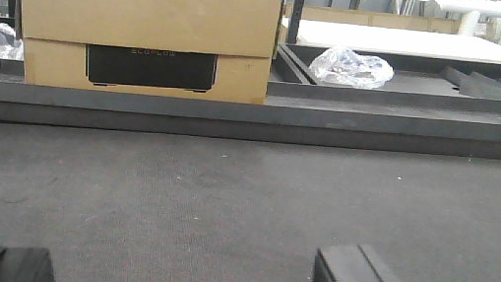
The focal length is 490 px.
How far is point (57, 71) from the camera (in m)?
0.893
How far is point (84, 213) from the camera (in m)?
0.670
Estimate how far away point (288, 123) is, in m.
0.944
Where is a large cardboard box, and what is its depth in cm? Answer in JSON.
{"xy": [112, 25], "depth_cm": 86.1}
